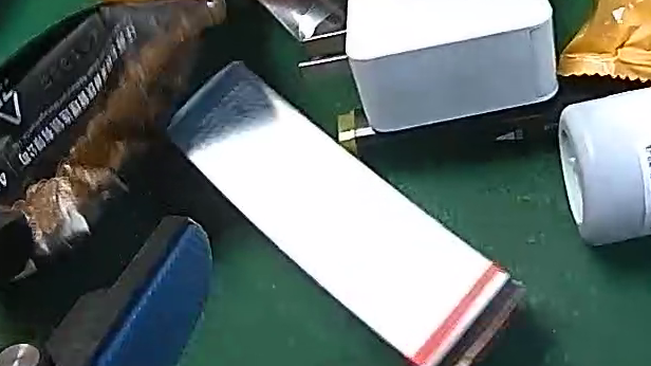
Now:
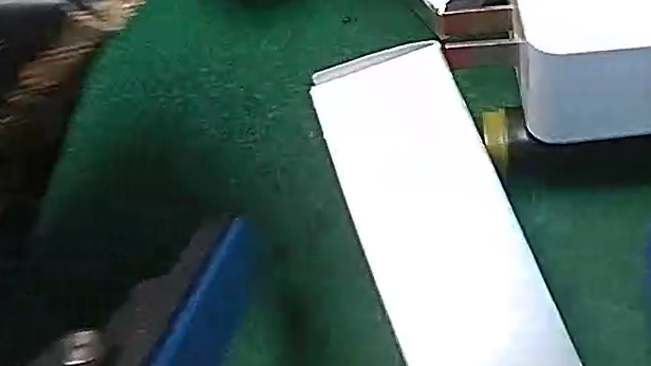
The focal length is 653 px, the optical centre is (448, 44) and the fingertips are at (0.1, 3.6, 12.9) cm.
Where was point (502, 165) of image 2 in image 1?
[359, 154]
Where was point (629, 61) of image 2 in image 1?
[417, 61]
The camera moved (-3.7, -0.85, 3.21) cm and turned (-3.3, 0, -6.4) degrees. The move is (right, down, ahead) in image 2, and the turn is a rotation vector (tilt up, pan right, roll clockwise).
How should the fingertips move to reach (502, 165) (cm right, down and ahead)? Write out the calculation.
In image 1: (359, 154)
Lens distortion: small
Without the rotation = (359, 154) rotated by (3.3, 0, 6.4) degrees = (350, 105)
Disparity in x = 350 − 502 = -152 px
Pixels from centre = 350 − 448 = -98 px
Depth = (focal length × move right − pixels from centre × move ahead) / disparity = (653 × (-3.7) − (-98) × 3.21) / (-152) = (-2416.1 − (-314.58)) / (-152) = -2101.52 / (-152) = 13.8 cm
Right of the camera = (x − centre x) × depth / focal length = (502 − 448) × 13.8 / 653 = 1.1 cm
Down from the camera = (y − centre y) × depth / focal length = (165 − 44) × 13.8 / 653 = 2.6 cm
Offset = (right, down, depth) − fingertips = (1.1, 2.6, 13.8) − (0.1, 3.6, 12.9) = (1.0, -1.0, 0.9) cm
Between the fingers? maybe
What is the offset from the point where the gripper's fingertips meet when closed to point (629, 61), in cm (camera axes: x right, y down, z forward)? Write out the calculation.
In image 1: (417, 61)
Lens distortion: small
Without the rotation = (417, 61) rotated by (3.3, 0, 6.4) degrees = (417, 20)
Disparity in x = 417 − 629 = -212 px
Pixels from centre = 417 − 448 = -31 px
Depth = (focal length × move right − pixels from centre × move ahead) / disparity = (653 × (-3.7) − (-31) × 3.21) / (-212) = (-2416.1 − (-99.51)) / (-212) = -2316.59 / (-212) = 10.9 cm
Right of the camera = (x − centre x) × depth / focal length = (629 − 448) × 10.9 / 653 = 3.0 cm
Down from the camera = (y − centre y) × depth / focal length = (61 − 44) × 10.9 / 653 = 0.3 cm
Offset = (right, down, depth) − fingertips = (3.0, 0.3, 10.9) − (0.1, 3.6, 12.9) = (2.9, -3.3, -2.0) cm
Between the fingers? no
